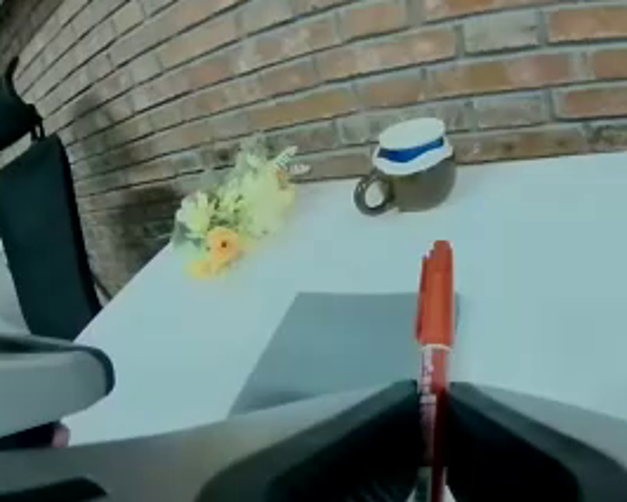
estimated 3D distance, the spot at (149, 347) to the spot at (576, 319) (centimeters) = 40.9
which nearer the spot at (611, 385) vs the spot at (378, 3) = spot at (611, 385)
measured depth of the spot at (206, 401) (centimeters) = 30.2
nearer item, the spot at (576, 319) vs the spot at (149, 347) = spot at (576, 319)
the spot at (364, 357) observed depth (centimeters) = 26.0
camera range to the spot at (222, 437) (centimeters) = 7.7
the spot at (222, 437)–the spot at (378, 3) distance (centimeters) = 56.3
